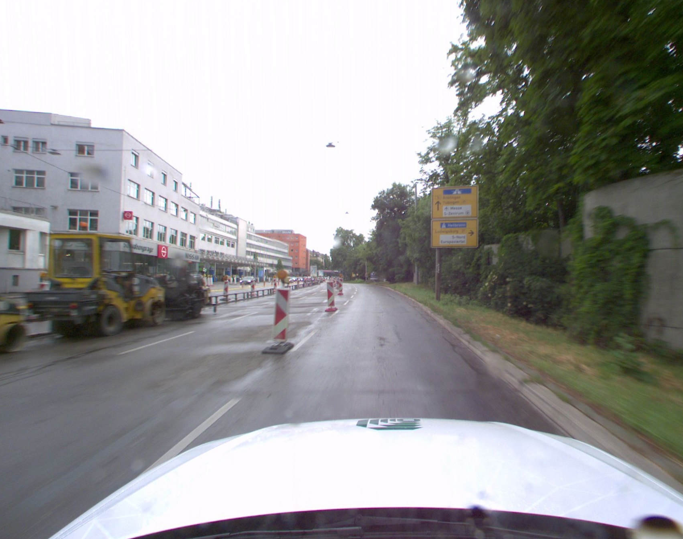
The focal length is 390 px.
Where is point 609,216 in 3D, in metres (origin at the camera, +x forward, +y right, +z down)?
(8.01, 5.97, -1.17)

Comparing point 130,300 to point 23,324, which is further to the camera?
point 130,300

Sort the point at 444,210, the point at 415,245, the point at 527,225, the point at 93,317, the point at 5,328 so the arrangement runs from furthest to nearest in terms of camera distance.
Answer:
the point at 415,245, the point at 527,225, the point at 444,210, the point at 93,317, the point at 5,328

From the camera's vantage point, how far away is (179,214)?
6228 cm

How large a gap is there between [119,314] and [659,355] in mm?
12804

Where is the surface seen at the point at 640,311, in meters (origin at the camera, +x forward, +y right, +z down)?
(7.34, 6.14, 0.85)

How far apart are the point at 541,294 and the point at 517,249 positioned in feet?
9.88

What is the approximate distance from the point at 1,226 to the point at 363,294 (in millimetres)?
25851

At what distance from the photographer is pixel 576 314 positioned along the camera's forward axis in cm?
878

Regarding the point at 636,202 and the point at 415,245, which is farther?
the point at 415,245

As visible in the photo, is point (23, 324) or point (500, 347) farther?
point (23, 324)

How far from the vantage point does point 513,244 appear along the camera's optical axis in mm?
16739

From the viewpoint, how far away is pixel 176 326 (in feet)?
42.0

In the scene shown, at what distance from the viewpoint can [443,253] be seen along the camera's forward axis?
93.3 ft

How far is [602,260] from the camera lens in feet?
27.1

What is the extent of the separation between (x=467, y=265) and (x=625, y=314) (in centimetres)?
1786

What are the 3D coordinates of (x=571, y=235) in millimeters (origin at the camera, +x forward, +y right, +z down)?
(9378, 5937, -852)

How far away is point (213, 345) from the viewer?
29.2ft

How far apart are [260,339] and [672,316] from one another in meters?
8.65

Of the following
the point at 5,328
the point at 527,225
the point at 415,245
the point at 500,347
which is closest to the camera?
the point at 500,347

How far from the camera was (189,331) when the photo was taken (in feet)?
38.1

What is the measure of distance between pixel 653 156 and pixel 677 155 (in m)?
1.49

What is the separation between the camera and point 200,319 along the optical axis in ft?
48.9
